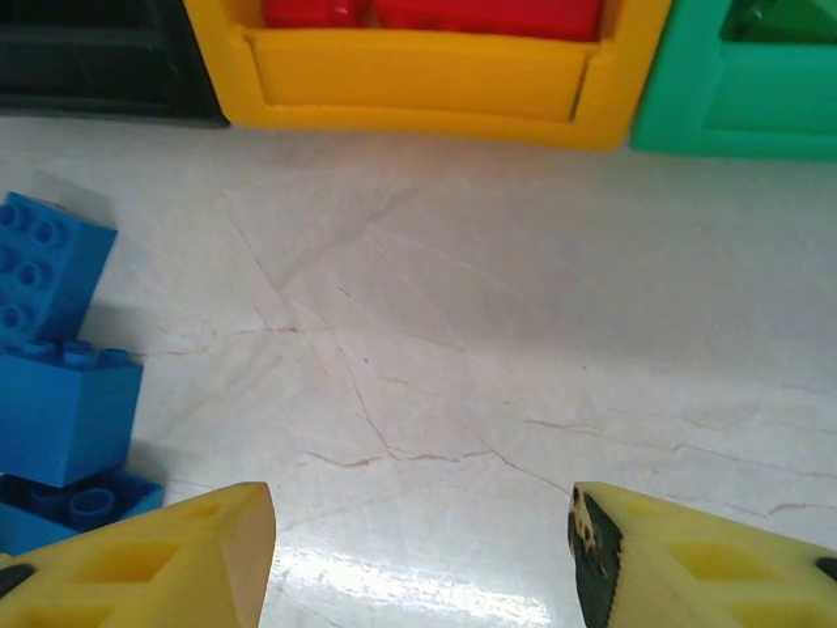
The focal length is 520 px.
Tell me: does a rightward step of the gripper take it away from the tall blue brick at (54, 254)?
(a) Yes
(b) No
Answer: (a)
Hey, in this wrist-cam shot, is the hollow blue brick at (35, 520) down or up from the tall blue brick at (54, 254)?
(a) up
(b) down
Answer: (b)
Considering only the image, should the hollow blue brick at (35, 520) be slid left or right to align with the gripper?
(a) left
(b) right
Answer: (b)
